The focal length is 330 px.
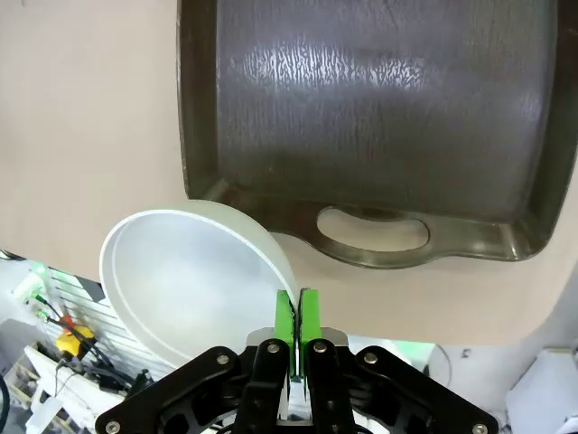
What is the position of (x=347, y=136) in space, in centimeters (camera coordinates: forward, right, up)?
(22.2, 4.0, 6.1)

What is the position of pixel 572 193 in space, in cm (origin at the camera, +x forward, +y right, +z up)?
(20.2, 23.9, 2.6)

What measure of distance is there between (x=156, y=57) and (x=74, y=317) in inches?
28.70

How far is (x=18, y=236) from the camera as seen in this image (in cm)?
37.1

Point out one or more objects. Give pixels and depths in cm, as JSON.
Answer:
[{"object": "bowl", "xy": [190, 281], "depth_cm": 18.8}, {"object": "tray", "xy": [361, 117], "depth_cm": 21.3}]

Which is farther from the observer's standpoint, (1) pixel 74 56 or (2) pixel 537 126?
(1) pixel 74 56

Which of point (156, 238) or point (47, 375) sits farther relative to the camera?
point (47, 375)

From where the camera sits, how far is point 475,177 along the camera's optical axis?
0.21 m

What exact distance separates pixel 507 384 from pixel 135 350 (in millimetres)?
2010

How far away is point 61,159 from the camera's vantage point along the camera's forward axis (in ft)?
0.94

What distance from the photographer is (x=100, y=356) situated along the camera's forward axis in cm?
68.4

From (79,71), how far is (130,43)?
0.220 ft

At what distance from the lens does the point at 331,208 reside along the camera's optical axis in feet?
0.82

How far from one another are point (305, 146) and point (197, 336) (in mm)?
150

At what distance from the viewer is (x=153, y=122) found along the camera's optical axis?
249mm

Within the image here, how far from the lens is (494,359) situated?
1.43 metres

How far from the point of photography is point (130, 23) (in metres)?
0.21
